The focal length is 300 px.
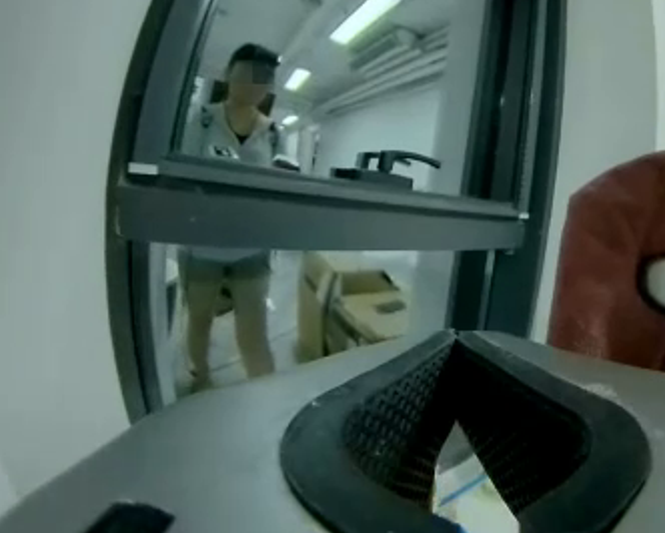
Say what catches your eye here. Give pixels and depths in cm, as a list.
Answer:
- cloth (653, 253): 8.5 cm

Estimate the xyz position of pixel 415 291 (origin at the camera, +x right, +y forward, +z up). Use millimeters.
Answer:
(274, 1025, -92)

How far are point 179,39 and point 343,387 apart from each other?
15.53 inches

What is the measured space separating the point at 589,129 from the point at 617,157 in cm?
9.5

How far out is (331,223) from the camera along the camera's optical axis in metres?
0.443

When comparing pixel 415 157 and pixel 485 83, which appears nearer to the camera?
pixel 415 157

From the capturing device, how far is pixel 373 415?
0.261 feet

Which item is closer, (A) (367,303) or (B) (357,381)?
(B) (357,381)

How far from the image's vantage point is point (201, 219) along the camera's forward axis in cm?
38.4

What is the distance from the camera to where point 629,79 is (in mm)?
320

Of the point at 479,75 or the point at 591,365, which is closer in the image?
the point at 591,365

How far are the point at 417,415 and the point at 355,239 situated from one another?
38.0 cm

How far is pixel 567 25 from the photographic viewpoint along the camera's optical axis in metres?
0.418

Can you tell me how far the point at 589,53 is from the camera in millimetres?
387

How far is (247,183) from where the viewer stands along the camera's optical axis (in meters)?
0.374

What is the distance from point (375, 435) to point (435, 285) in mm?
884

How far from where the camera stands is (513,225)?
59.0 cm

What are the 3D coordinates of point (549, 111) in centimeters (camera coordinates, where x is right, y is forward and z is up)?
(47.1, 49.1, 33.7)
